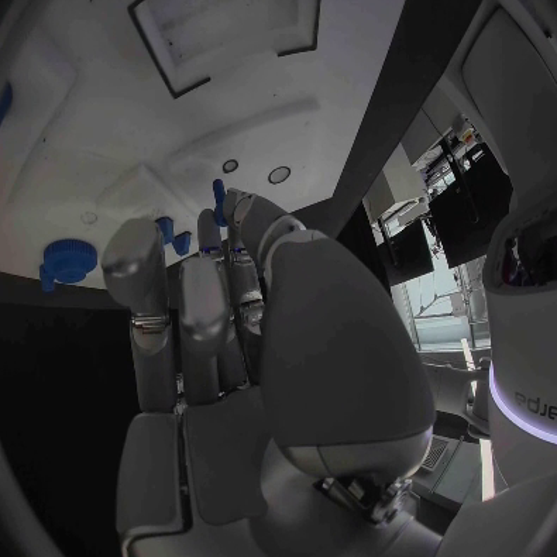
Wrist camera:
distance camera the spot at pixel (364, 143)
In millimetres, please. Use a full sentence.
The camera is separated from the spot at pixel (364, 143) by 177 mm.
distance camera the spot at pixel (294, 143)
In millimetres, please. Use a full sentence.
The camera is separated from the spot at pixel (294, 143) by 136 mm.
distance camera the spot at pixel (136, 138)
In millimetres, please. Use a full sentence.
The camera is separated from the spot at pixel (136, 138) by 82 mm.
distance camera the spot at pixel (406, 205)
In millimetres, please. Use a full sentence.
The camera is separated from the spot at pixel (406, 205) by 1397 mm.
distance camera the spot at pixel (295, 143)
In millimetres, please. Use a full sentence.
The camera is separated from the spot at pixel (295, 143) by 137 mm.
distance camera the spot at pixel (370, 165)
In millimetres, please. Use a full sentence.
The camera is separated from the spot at pixel (370, 165) by 227 mm.
what is distance of the spot at pixel (275, 195) to the camera
In millimetres, please. Use a full sentence.
The z-distance from the camera to the spot at pixel (275, 195) is 204 mm.
